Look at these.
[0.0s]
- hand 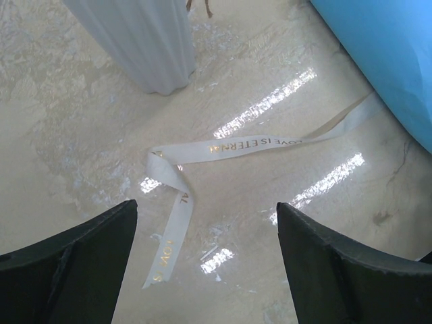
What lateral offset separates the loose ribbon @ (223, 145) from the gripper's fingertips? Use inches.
0.5 inches to the right
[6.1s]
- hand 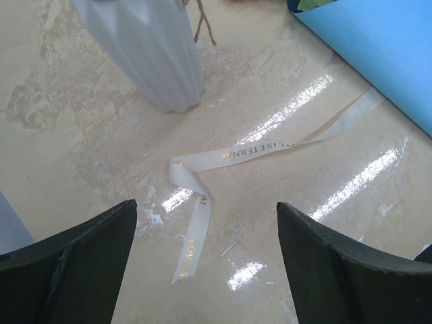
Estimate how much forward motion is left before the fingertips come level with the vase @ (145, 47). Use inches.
4.9 inches
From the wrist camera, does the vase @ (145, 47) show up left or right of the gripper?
Left
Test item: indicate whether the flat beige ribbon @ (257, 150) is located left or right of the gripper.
Right
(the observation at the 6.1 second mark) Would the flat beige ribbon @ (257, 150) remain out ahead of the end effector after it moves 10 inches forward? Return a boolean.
False
